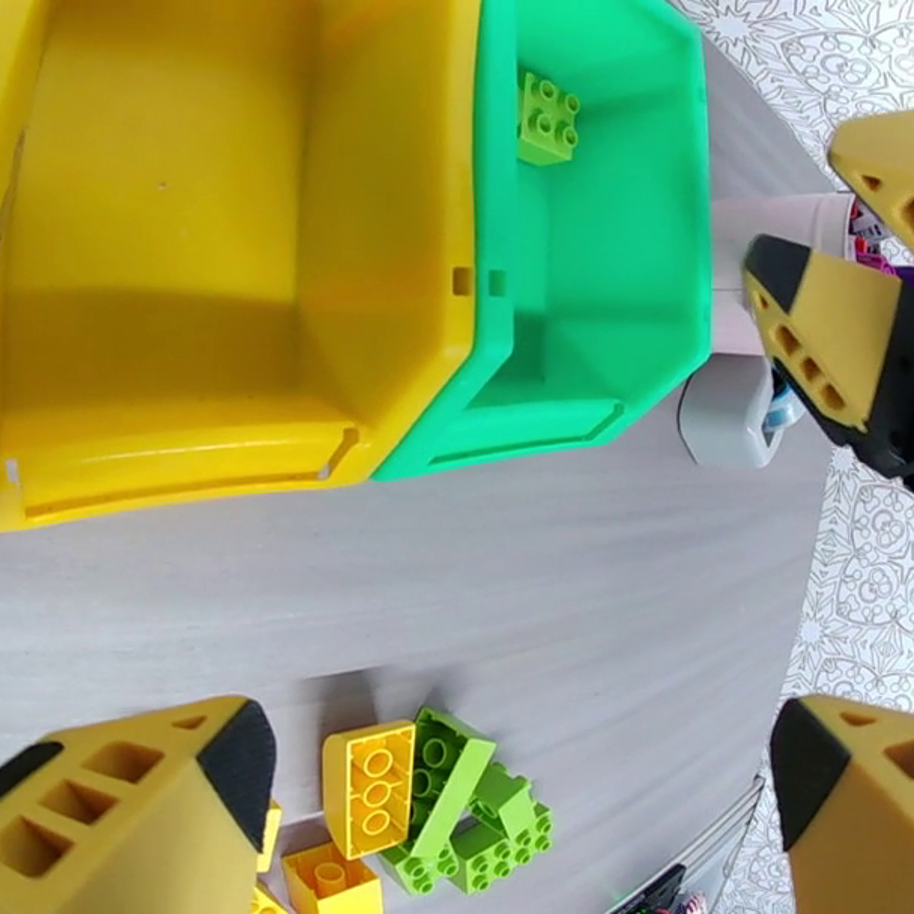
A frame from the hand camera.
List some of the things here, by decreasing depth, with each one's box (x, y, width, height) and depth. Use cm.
1. green toy brick: [451, 804, 102, 90]; 27.6 cm
2. green toy brick: [471, 762, 66, 75]; 26.2 cm
3. green plastic bin: [374, 0, 339, 480]; 25.6 cm
4. green toy brick: [409, 708, 87, 152]; 24.0 cm
5. green toy brick: [380, 842, 80, 54]; 23.7 cm
6. green toy brick: [517, 72, 63, 93]; 23.3 cm
7. yellow toy brick: [323, 722, 92, 138]; 21.2 cm
8. yellow toy brick: [283, 842, 100, 72]; 20.4 cm

